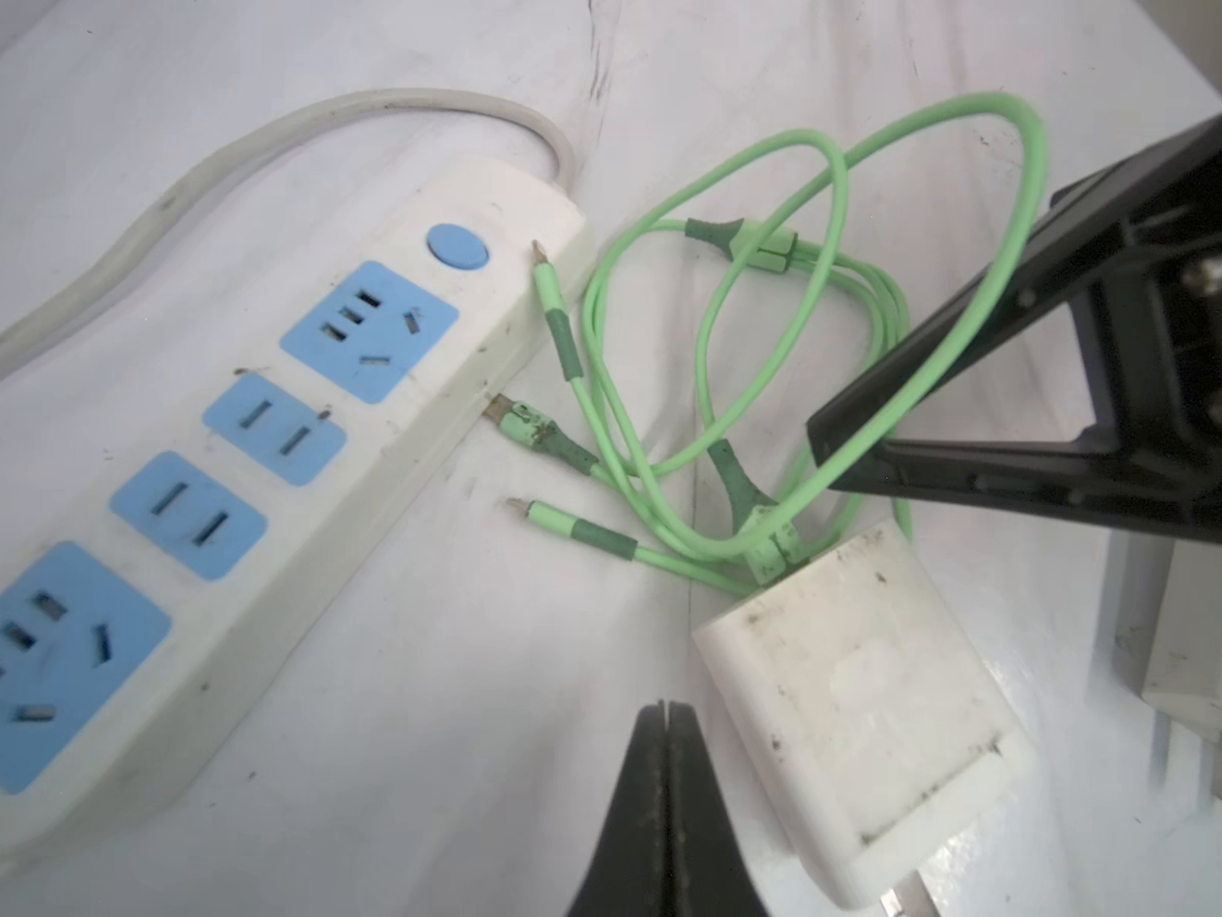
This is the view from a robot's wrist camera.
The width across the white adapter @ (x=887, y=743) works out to 5.2 centimetres.
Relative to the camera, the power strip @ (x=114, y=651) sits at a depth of 10.4 centimetres.
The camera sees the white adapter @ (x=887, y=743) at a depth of 10.0 centimetres.
